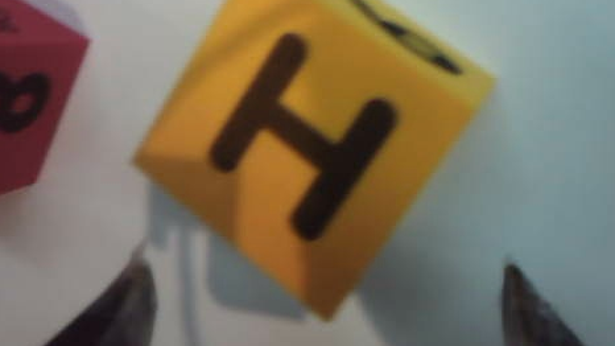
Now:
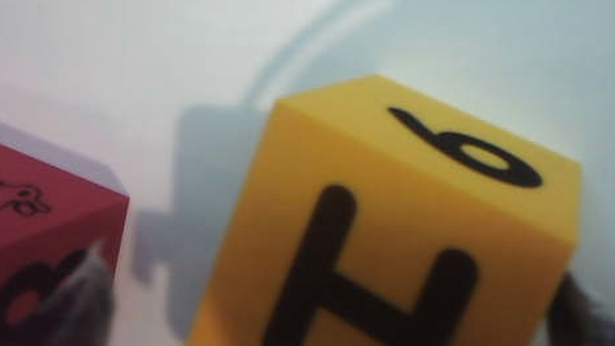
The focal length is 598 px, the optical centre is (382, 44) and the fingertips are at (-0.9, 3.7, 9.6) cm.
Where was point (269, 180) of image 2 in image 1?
[239, 15]
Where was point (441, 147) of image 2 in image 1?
[388, 25]
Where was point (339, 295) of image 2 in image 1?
[281, 122]
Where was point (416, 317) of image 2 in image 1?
[341, 148]
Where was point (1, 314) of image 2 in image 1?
out of view
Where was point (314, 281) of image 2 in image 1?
[261, 108]
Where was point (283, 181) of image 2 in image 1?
[250, 18]
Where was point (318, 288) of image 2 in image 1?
[264, 115]
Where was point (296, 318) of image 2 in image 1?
[240, 137]
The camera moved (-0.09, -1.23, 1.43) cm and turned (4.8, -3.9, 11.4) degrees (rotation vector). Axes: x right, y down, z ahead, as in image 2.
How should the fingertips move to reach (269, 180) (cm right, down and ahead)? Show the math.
In image 1: (239, 15)
Lens distortion: small
Without the rotation = (239, 15) rotated by (-4.8, 3.9, -11.4) degrees = (283, 89)
Shift in y = 89 − 180 = -91 px
Pixels from centre = 89 − 44 = 45 px
Depth = (focal length × move down − pixels from centre × move ahead) ÷ shift = (598 × (-1.23) − 45 × 1.43) ÷ (-91) = (-735.54 − 64.35) ÷ (-91) = -799.89 ÷ (-91) = 8.8 cm
Right of the camera = (x − centre x) × depth ÷ focal length = (269 − 382) × 8.8 ÷ 598 = -1.7 cm
Down from the camera = (y − centre y) × depth ÷ focal length = (180 − 44) × 8.8 ÷ 598 = 2.0 cm
From the fingertips = (right, down, depth) − fingertips = (-1.7, 2.0, 8.8) − (-0.9, 3.7, 9.6) = (-0.8, -1.7, -0.8) cm
Between the fingers? no
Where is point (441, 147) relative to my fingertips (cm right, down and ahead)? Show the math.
In image 1: (388, 25)
Lens distortion: small
Without the rotation = (388, 25) rotated by (-4.8, 3.9, -11.4) degrees = (430, 70)
Shift in y = 70 − 147 = -77 px
Pixels from centre = 70 − 44 = 26 px
Depth = (focal length × move down − pixels from centre × move ahead) ÷ shift = (598 × (-1.23) − 26 × 1.43) ÷ (-77) = (-735.54 − 37.18) ÷ (-77) = -772.72 ÷ (-77) = 10.0 cm
Right of the camera = (x − centre x) × depth ÷ focal length = (441 − 382) × 10.0 ÷ 598 = 1.0 cm
Down from the camera = (y − centre y) × depth ÷ focal length = (147 − 44) × 10.0 ÷ 598 = 1.7 cm
From the fingertips = (right, down, depth) − fingertips = (1.0, 1.7, 10.0) − (-0.9, 3.7, 9.6) = (1.9, -2.0, 0.4) cm
Between the fingers? maybe
